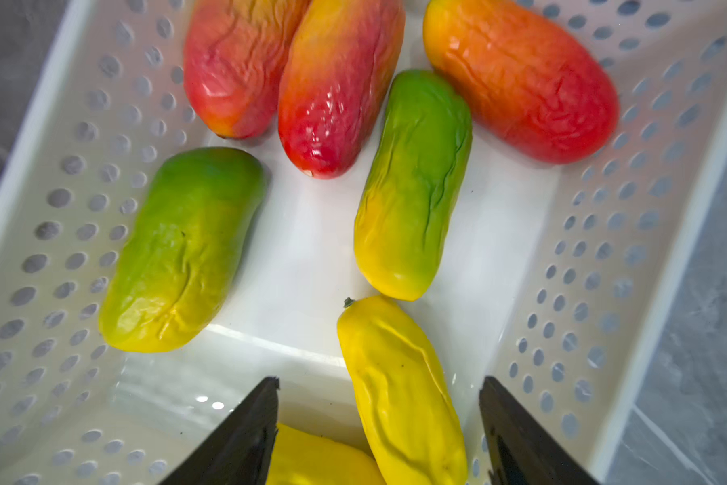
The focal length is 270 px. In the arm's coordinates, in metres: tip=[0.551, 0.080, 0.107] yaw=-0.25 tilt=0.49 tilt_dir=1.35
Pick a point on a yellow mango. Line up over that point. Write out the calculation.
Yellow mango: pixel (402, 390)
Going straight down, the gripper lands at: (383, 338)
Error right in the image ≈ 0.012 m
Error up in the image ≈ -0.026 m
Image right, in the arm's axes = (cos(yaw), sin(yaw)) = (cos(-0.25), sin(-0.25)) = (0.969, -0.247)
Image up, in the arm's axes = (-sin(yaw), cos(yaw)) = (0.247, 0.969)
Move = error right × image right + error up × image up = 0.012 × (0.969, -0.247) + (-0.026) × (0.247, 0.969) = (0.005, -0.028) m
Target = tip + move = (0.551, 0.080) + (0.005, -0.028) = (0.556, 0.052) m
Length of the move = √(0.005² + (-0.028)²) = 0.028 m
Already lined up (within 0.02 m)? 0.028 ≥ 0.02, so no
